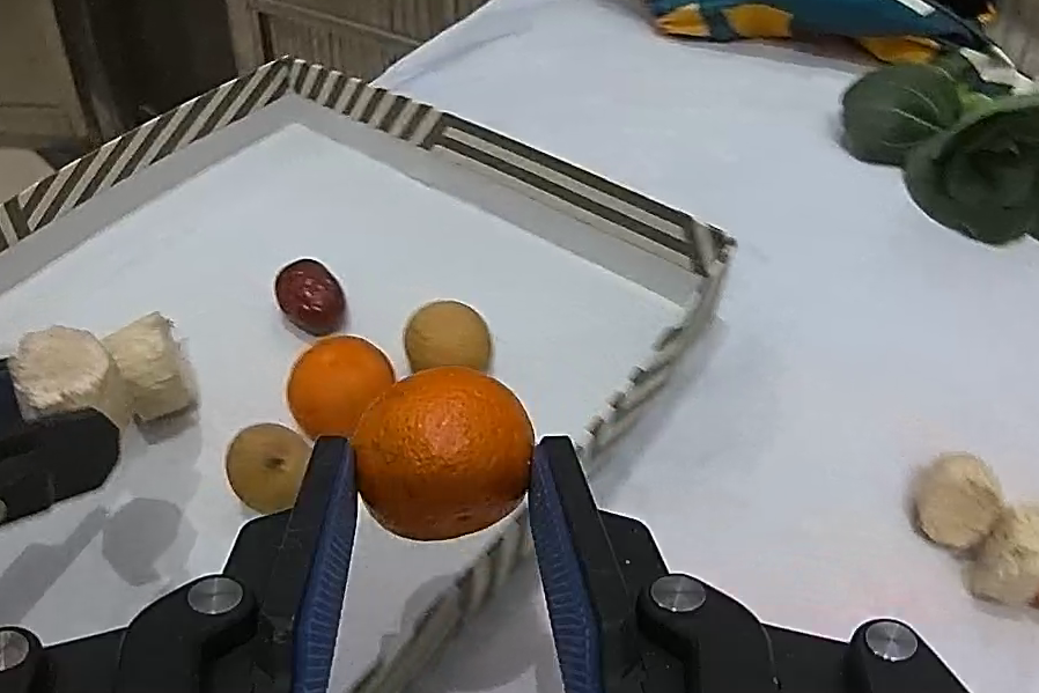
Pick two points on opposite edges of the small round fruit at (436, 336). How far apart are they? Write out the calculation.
Real span ≈ 2.5 cm
Opposite edges: (404, 337), (489, 335)
Apparent span = √((489 - 404)² + (337 - 335)²) = 85 px
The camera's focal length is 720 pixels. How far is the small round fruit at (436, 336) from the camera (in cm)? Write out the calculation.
Distance from the camera = focal length · real span / apparent span = 720 · 2.5 / 85 = 21.2 cm
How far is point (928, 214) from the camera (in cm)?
28.1
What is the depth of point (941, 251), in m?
0.263
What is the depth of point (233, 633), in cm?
7.2
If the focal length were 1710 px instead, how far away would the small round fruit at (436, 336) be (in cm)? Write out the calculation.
Distance from the camera = focal length · real span / apparent span = 1710 · 2.5 / 85 = 50.3 cm
